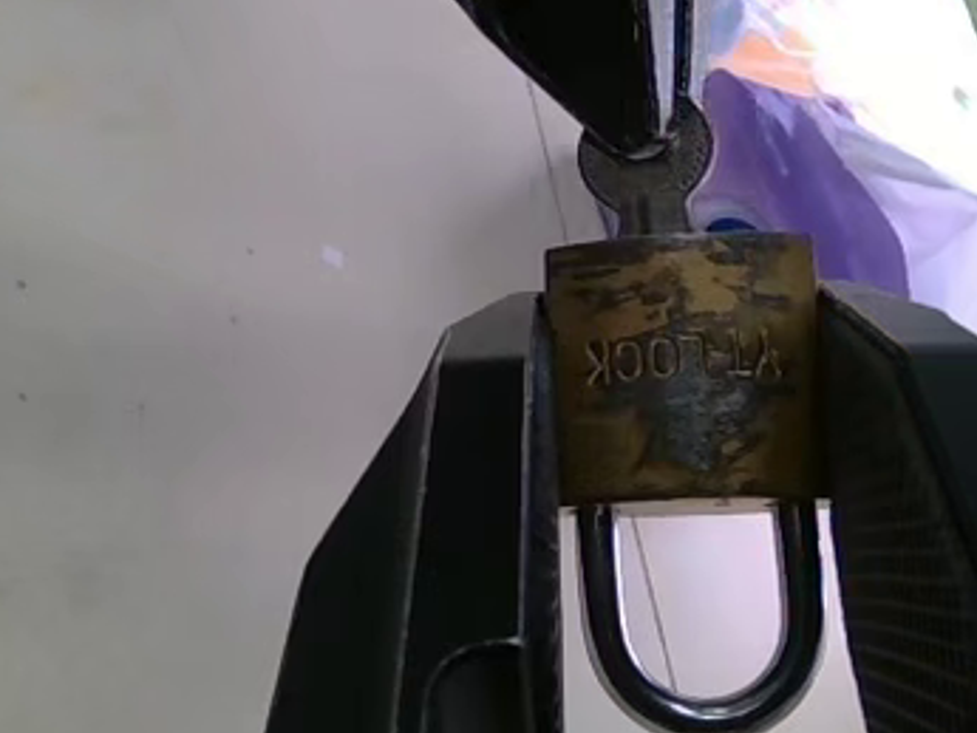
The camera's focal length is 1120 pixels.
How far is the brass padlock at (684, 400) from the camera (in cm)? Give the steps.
Real size: about 2.2 cm
Edges: (679, 238), (688, 495)
Apparent size = sqrt((688 - 679)^2 + (495 - 238)^2) = 257 px
Depth = focal length * real size / apparent size = 1120 * 2.2 / 257 = 9.6 cm
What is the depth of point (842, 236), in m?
0.30
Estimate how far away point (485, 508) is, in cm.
6.7
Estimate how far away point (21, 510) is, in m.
0.20
